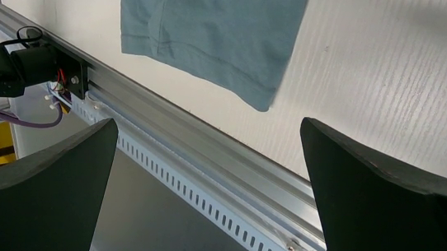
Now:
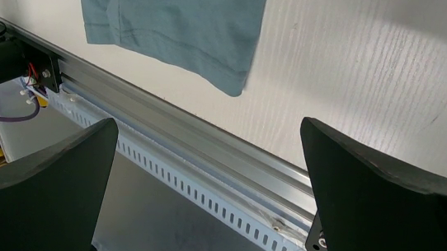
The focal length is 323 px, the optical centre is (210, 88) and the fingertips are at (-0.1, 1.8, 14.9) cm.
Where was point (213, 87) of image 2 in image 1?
[242, 101]
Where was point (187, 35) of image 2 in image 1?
[221, 51]
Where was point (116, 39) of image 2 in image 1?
[153, 49]
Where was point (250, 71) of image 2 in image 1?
[279, 88]
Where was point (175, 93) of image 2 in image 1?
[202, 107]
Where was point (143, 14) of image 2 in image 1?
[182, 28]
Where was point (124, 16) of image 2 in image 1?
[165, 28]
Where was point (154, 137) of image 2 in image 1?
[174, 149]
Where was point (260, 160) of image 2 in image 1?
[280, 177]
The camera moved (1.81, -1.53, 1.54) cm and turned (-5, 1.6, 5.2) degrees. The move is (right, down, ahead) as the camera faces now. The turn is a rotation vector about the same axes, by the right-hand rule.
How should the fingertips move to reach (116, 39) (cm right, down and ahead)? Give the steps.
Match in image 1: (153, 49)
Lens distortion: small
With the camera's turn undone = (153, 49) rotated by (5, -1.6, -5.2) degrees = (138, 26)
Shift in x = 138 - 116 = 22 px
Pixels from centre = 138 - 210 = -72 px
Depth = (focal length · move right - pixels from centre · move ahead) / shift = (323 · 1.81 - (-72) · 1.54) / 22 = (584.63 - (-110.88)) / 22 = 695.51 / 22 = 31.6 cm
Right of the camera = (x - centre x) · depth / focal length = (116 - 210) · 31.6 / 323 = -9.2 cm
Down from the camera = (y - centre y) · depth / focal length = (39 - 88) · 31.6 / 323 = -4.8 cm
Offset = (right, down, depth) - fingertips = (-9.2, -4.8, 31.6) - (-0.1, 1.8, 14.9) = (-9.1, -6.6, 16.7) cm
Between the fingers? no
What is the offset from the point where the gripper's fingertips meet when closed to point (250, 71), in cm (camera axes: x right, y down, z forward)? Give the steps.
Match in image 1: (279, 88)
Lens distortion: small
With the camera's turn undone = (279, 88) rotated by (5, -1.6, -5.2) degrees = (268, 54)
Shift in x = 268 - 250 = 18 px
Pixels from centre = 268 - 210 = 58 px
Depth = (focal length · move right - pixels from centre · move ahead) / shift = (323 · 1.81 - 58 · 1.54) / 18 = (584.63 - 89.32) / 18 = 495.31 / 18 = 27.5 cm
Right of the camera = (x - centre x) · depth / focal length = (250 - 210) · 27.5 / 323 = 3.4 cm
Down from the camera = (y - centre y) · depth / focal length = (71 - 88) · 27.5 / 323 = -1.4 cm
Offset = (right, down, depth) - fingertips = (3.4, -1.4, 27.5) - (-0.1, 1.8, 14.9) = (3.5, -3.2, 12.6) cm
Between the fingers? no
